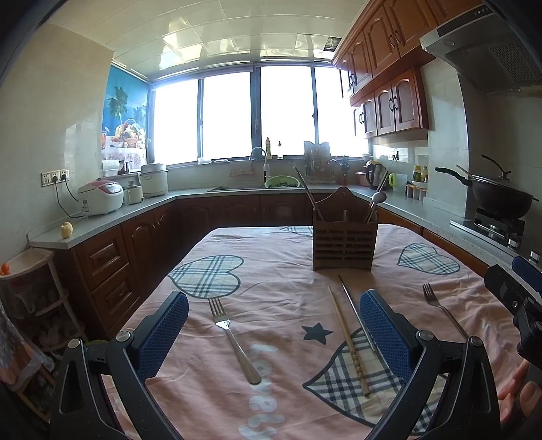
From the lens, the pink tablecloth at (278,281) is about 45.0 centimetres away.
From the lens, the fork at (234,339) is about 28.5 centimetres away.
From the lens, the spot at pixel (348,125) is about 197.4 centimetres away.
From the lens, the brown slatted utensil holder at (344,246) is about 47.1 centimetres away.
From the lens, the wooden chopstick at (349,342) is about 26.5 centimetres away.
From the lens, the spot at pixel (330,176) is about 208.3 centimetres away.
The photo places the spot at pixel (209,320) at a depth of 32.5 centimetres.
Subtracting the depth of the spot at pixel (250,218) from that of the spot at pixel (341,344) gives -146.7 centimetres.
